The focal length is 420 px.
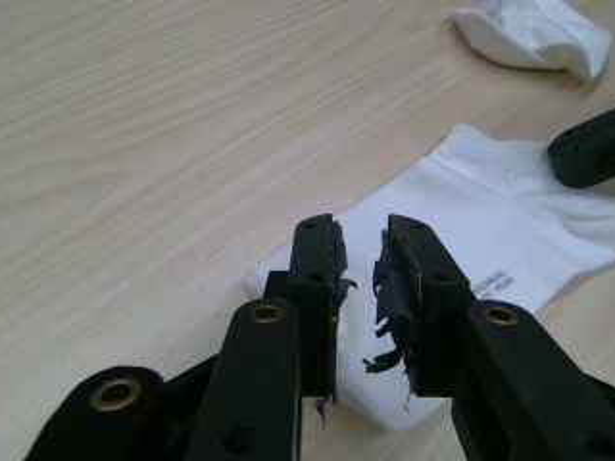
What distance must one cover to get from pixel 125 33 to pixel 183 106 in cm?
7.6

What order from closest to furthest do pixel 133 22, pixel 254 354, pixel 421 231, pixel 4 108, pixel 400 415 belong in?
pixel 254 354 → pixel 421 231 → pixel 400 415 → pixel 4 108 → pixel 133 22

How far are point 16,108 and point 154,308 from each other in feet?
0.439

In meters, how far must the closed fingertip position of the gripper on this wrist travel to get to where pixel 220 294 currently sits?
0.067

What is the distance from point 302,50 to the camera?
0.825 feet

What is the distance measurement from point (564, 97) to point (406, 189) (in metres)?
0.136

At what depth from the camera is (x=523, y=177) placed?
19.6 cm

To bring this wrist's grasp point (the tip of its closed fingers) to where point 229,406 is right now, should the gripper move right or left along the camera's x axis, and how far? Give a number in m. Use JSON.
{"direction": "left", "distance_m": 0.024}

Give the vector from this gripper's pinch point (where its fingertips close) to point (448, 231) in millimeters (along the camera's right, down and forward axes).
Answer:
(47, -7, 64)

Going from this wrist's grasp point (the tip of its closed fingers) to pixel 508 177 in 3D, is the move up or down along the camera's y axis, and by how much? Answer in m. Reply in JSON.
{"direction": "up", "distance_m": 0.033}

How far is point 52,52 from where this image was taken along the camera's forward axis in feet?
0.767

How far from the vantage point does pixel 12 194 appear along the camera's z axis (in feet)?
0.582

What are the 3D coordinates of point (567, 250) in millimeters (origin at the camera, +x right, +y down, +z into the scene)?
(113, 9, 176)

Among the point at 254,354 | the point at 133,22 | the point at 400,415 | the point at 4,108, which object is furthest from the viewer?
the point at 133,22

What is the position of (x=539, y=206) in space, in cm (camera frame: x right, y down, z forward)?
(10.8, -1.1, 18.9)

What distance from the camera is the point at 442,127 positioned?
8.64 inches

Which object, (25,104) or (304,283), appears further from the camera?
(25,104)

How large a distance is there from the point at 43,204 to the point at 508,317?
181mm

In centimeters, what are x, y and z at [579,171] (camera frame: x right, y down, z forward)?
(12.4, -2.7, 18.4)

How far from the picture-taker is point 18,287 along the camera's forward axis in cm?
15.5

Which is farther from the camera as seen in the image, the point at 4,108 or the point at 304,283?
the point at 4,108

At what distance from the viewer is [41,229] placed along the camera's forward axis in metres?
0.169

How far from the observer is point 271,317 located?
6.9cm

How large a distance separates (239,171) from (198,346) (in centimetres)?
8.2

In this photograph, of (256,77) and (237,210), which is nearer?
(237,210)

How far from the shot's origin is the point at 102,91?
0.218 m

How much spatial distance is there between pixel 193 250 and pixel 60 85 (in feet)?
0.416
